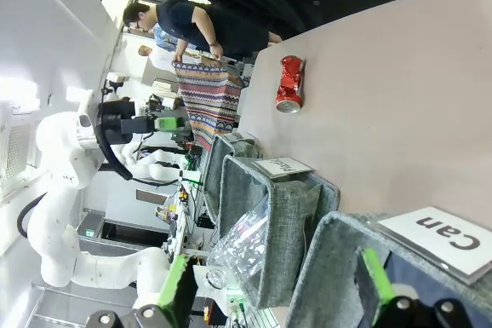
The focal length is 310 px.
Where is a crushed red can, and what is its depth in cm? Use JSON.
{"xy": [288, 94], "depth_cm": 62.3}
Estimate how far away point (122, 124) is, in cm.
53.8
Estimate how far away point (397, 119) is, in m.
0.366
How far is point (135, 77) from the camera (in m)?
5.102
